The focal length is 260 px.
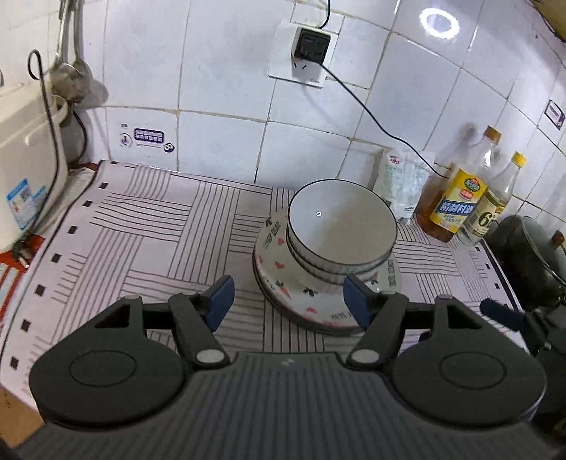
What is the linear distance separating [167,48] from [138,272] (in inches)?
13.70

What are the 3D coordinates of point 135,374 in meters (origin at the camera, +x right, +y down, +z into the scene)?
(-0.036, 0.036, 0.049)

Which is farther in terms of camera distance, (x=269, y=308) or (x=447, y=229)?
(x=447, y=229)

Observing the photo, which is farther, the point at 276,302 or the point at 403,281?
the point at 403,281

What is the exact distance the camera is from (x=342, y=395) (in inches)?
1.89

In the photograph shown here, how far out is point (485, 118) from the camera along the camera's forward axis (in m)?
0.367

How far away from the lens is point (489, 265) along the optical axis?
47.3 cm

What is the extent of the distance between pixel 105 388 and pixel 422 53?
19.04 inches

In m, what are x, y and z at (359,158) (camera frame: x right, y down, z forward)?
(0.138, -0.127, 0.455)

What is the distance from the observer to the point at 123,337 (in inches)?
2.43

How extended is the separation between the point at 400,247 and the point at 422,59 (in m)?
0.328

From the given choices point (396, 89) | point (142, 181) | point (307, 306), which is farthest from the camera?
point (142, 181)

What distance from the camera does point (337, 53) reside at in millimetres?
320

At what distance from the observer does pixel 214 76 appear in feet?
1.161

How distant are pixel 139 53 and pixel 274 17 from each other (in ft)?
0.741

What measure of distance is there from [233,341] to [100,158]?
1.540 feet

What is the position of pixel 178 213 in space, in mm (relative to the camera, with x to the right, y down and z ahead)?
(-178, -25, 417)

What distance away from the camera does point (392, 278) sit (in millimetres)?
321

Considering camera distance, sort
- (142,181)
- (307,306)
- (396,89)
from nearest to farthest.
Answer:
1. (307,306)
2. (396,89)
3. (142,181)

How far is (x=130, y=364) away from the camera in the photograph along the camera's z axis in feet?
0.170

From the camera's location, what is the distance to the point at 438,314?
0.077 meters

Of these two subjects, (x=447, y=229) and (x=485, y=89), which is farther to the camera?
(x=447, y=229)

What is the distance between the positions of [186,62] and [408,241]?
497 mm
